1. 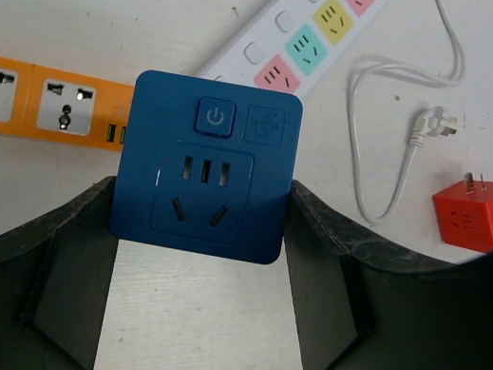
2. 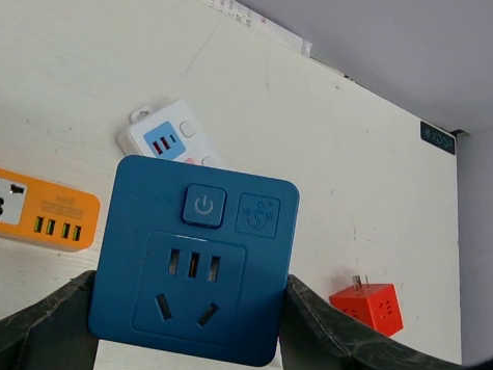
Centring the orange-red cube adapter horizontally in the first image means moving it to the left.
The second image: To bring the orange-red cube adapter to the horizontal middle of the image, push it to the left.
